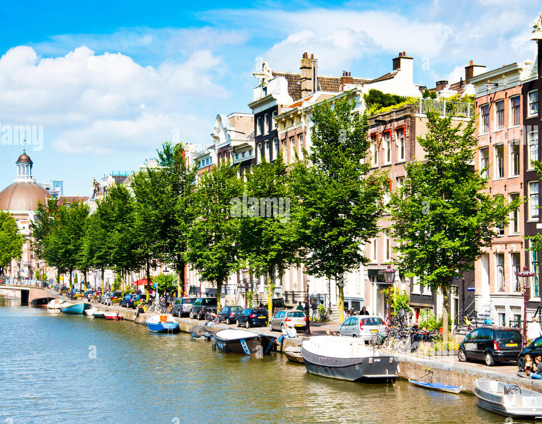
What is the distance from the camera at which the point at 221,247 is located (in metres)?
73.4

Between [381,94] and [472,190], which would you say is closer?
[472,190]

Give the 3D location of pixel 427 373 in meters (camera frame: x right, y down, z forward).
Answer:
(7.80, 8.08, 37.15)

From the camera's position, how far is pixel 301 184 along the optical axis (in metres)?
56.1

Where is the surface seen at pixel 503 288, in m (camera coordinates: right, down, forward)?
(16.28, 5.39, 52.39)

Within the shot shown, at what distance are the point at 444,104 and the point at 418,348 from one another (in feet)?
83.8

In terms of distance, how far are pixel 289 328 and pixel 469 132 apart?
1918 cm

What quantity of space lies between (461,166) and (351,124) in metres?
15.6

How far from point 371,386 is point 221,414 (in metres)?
9.57

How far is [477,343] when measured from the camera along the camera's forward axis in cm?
3698

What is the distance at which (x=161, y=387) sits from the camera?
4003 cm

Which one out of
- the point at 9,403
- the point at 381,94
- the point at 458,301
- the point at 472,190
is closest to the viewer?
the point at 9,403

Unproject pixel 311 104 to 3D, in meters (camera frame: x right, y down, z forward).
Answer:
(4.17, -10.97, 76.68)

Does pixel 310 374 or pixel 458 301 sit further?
pixel 458 301

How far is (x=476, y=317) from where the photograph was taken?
5309cm

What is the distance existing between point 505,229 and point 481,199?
9807 millimetres

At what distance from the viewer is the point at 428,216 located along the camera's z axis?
43.0 meters

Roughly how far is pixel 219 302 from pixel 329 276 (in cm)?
2296

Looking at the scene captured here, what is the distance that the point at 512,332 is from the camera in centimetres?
3643

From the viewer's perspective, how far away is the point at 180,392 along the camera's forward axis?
38.1 m

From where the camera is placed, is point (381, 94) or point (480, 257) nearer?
point (480, 257)

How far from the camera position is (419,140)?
44.0 meters

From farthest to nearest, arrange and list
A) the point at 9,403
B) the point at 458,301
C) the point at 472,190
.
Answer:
the point at 458,301 → the point at 472,190 → the point at 9,403
